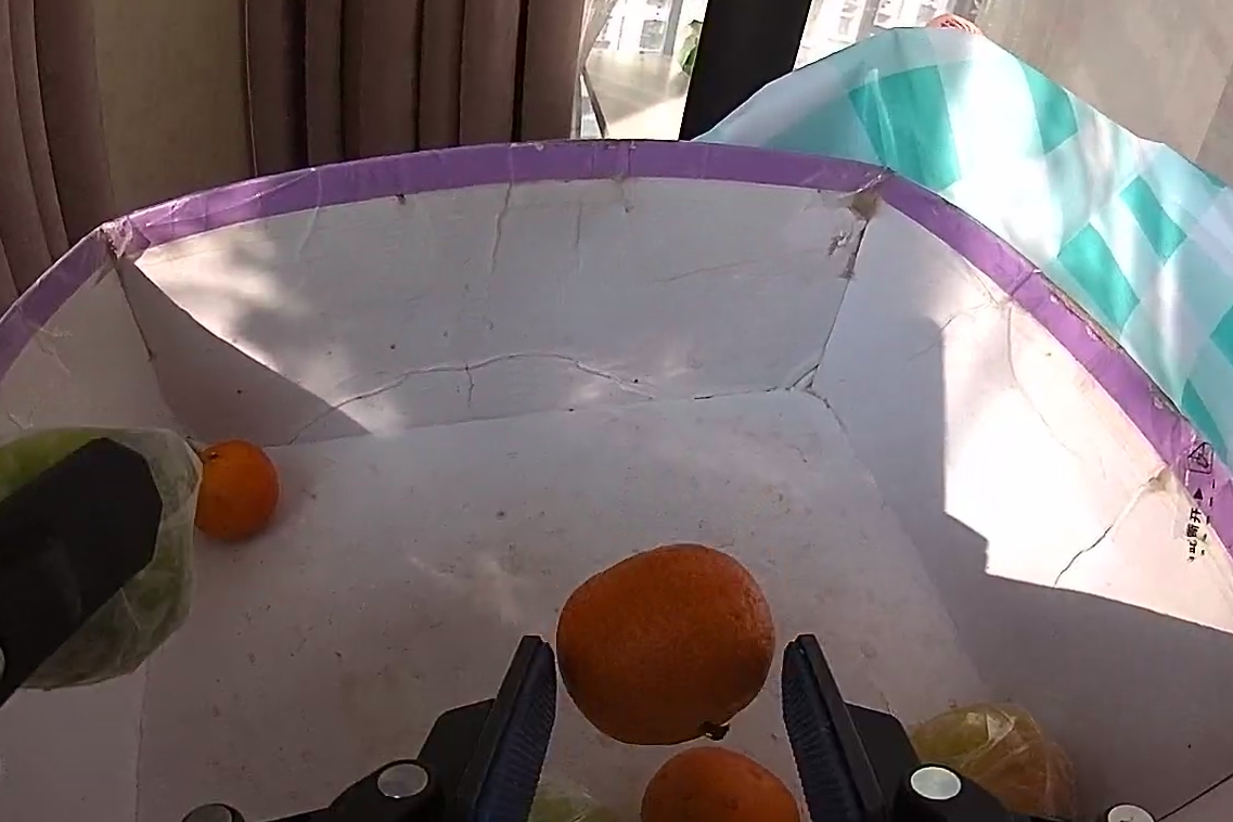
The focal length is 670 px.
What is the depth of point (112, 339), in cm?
17.0
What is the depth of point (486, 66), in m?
0.562
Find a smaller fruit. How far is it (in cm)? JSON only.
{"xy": [238, 489], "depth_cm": 20.3}
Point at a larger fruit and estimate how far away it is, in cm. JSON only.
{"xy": [665, 641], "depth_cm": 9.8}
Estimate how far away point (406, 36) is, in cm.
51.6
